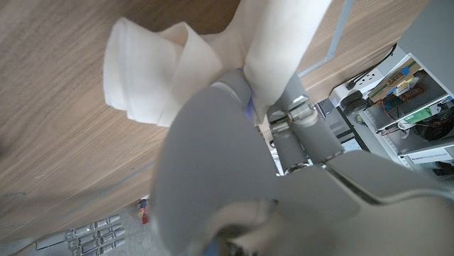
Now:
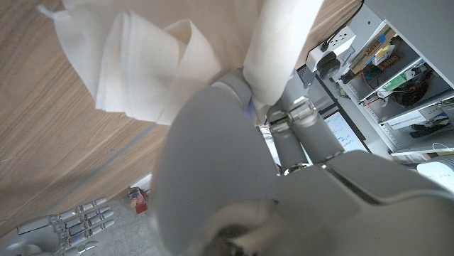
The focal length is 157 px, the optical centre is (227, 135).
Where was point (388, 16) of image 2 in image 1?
[412, 49]
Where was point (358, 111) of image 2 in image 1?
[375, 140]
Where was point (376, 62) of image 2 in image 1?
[397, 93]
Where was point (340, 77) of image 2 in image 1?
hidden
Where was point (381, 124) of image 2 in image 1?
[401, 156]
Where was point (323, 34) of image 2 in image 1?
[350, 73]
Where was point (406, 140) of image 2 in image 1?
[429, 176]
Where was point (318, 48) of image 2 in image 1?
[344, 85]
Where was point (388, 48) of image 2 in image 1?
[411, 80]
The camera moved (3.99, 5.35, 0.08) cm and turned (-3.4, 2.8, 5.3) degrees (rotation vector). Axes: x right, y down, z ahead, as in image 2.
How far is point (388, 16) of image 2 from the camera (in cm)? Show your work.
Same point in image 1: (412, 49)
Lens distortion: small, but non-square pixels can throw off triangulation
Estimated depth ≈ 116.1 cm
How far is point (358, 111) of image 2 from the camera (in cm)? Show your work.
Same point in image 1: (375, 140)
Lens distortion: small
With the camera's turn undone = (375, 140) rotated by (3.4, -2.8, -5.3) degrees = (361, 118)
Disparity in y = 118 - 111 = 7 px, too small to triangulate
Estimated depth ≈ 200.4 cm
